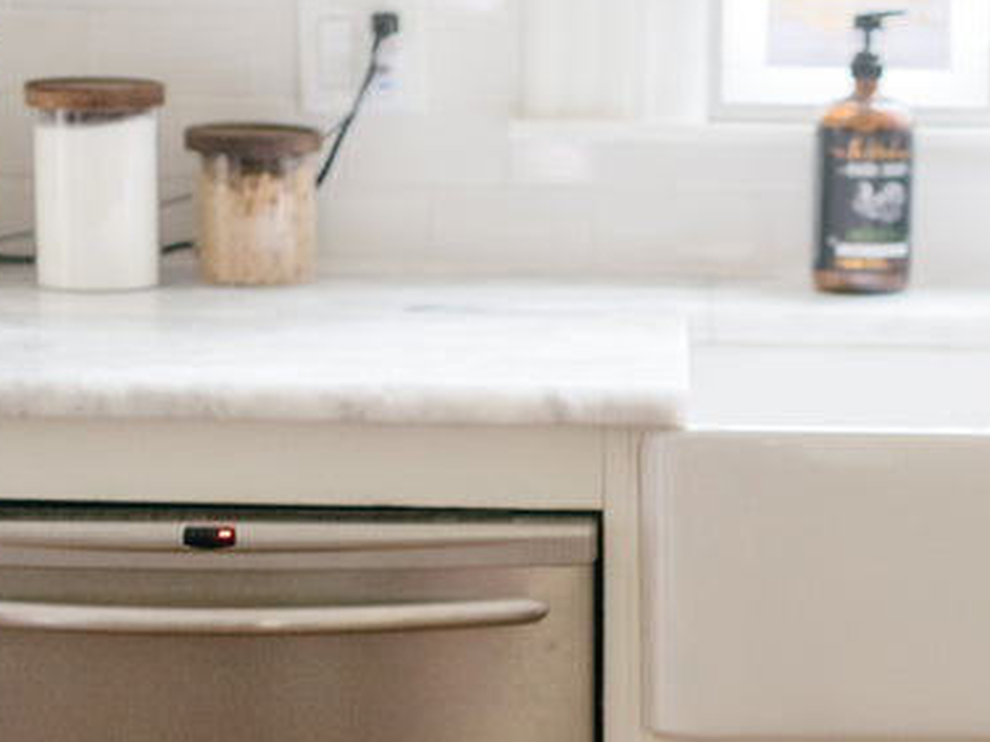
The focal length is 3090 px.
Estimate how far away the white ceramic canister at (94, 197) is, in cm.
281.8
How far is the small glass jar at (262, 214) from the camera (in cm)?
288.3
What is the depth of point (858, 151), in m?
2.945
